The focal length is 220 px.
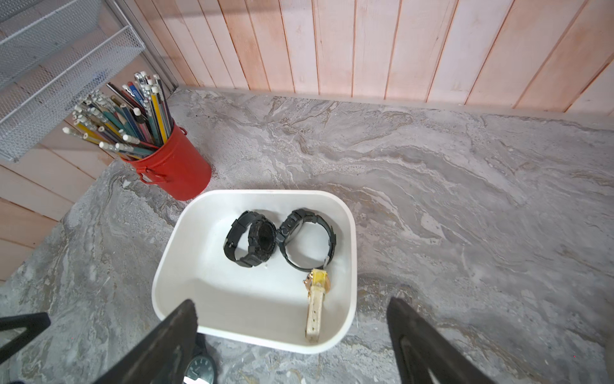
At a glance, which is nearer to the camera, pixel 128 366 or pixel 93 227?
pixel 128 366

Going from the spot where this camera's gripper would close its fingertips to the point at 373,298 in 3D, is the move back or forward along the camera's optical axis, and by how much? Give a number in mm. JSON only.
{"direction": "forward", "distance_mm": 173}

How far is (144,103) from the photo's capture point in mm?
289

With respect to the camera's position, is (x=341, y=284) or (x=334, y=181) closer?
(x=341, y=284)

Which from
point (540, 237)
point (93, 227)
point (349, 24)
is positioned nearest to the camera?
point (540, 237)

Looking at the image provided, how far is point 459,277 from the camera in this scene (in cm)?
25.9

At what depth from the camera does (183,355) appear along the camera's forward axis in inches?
3.38

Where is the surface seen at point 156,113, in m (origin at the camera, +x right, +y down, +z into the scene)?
(-0.193, -0.100, 0.303)

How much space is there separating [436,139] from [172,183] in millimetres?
459

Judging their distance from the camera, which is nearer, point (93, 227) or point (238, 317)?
point (238, 317)

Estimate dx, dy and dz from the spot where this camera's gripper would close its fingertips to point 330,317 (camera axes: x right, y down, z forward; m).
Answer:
(0.041, 0.087, 0.152)

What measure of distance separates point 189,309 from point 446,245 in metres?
0.308

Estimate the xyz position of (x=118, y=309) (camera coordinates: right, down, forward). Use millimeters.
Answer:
(-277, 177, 338)

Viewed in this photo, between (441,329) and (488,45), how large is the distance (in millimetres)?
373

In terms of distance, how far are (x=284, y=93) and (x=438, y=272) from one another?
45.5 cm

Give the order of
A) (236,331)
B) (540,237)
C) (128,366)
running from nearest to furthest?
(128,366), (236,331), (540,237)

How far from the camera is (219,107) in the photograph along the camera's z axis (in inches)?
21.82

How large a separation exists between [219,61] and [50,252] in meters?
0.533

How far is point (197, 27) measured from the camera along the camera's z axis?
503 mm

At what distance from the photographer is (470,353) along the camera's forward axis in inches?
8.83

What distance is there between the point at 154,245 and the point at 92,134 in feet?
0.640

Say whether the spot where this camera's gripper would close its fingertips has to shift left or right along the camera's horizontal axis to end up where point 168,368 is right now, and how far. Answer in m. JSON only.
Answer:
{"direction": "left", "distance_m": 0.046}

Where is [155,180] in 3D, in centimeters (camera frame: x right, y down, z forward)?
(-23.4, -1.3, 36.2)

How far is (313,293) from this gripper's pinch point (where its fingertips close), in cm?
15.8

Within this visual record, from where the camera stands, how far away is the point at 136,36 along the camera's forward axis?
47.5cm

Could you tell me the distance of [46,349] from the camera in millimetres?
331

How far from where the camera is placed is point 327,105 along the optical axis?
0.468 m
